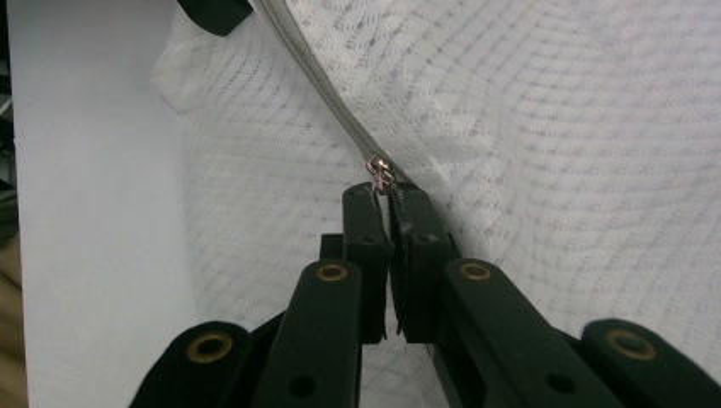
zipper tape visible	Yes
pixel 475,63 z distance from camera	5.0 in
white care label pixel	Can't see any white care label
